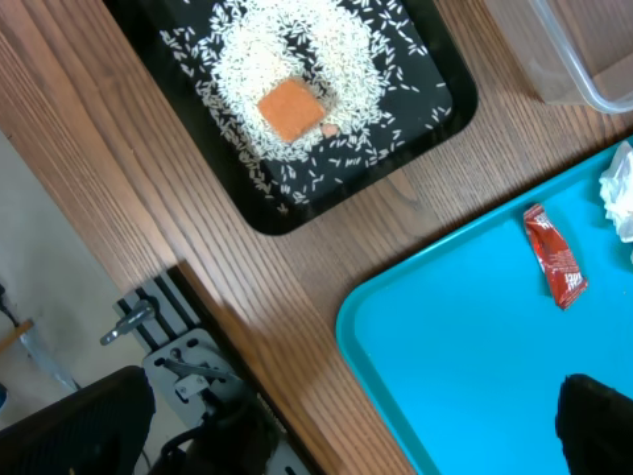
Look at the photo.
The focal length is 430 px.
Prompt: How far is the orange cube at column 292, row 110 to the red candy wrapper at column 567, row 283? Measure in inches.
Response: 10 inches

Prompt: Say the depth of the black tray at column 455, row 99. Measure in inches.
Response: 13 inches

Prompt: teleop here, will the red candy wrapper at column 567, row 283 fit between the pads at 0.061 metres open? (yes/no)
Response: yes

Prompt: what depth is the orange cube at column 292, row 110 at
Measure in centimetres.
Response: 31 centimetres

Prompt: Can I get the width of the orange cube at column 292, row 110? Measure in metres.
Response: 0.04 metres

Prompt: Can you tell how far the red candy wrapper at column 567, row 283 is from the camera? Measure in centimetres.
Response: 33 centimetres

